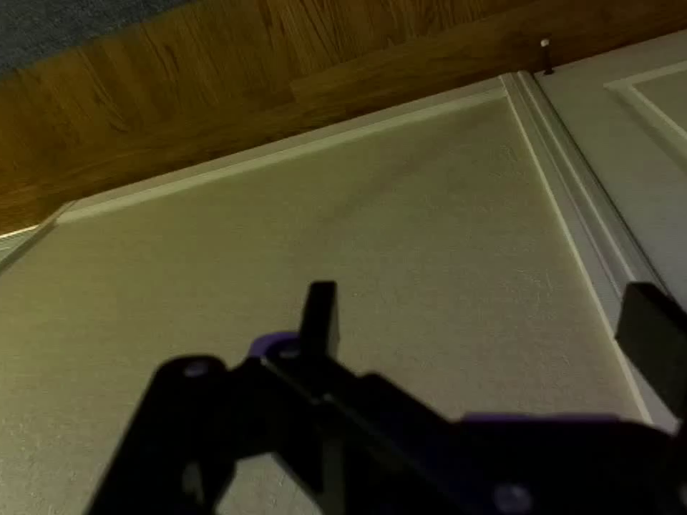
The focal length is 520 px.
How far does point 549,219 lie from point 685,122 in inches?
12.11

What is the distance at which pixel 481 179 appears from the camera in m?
0.844

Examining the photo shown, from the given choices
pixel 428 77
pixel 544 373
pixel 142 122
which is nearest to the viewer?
pixel 544 373

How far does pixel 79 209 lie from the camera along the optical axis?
4.615ft

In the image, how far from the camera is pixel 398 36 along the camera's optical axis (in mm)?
1186

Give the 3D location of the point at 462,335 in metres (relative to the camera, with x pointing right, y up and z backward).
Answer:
(0.131, -0.086, -0.569)

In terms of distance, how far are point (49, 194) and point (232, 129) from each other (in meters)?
0.594

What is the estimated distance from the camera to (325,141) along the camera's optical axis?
1221 millimetres

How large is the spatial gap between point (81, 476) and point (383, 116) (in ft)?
3.017

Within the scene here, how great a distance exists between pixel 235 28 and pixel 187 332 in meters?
0.785

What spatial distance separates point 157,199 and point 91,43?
1.289 feet

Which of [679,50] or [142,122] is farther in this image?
[142,122]

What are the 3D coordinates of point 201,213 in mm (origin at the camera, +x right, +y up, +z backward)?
(-296, 92, -1130)

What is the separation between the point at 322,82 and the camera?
4.161ft

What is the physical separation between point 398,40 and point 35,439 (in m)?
1.018

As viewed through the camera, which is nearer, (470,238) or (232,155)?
(470,238)

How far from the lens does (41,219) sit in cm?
160.2

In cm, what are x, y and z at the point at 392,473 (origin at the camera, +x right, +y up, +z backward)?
(0.8, -3.4, -8.1)

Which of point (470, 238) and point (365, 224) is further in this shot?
point (365, 224)

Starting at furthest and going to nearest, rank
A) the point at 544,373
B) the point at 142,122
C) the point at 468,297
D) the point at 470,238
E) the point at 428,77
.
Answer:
the point at 142,122 → the point at 428,77 → the point at 470,238 → the point at 468,297 → the point at 544,373

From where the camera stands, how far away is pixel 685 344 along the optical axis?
0.121 metres

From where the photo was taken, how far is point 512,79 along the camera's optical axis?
114.3 cm

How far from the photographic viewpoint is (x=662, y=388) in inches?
5.20
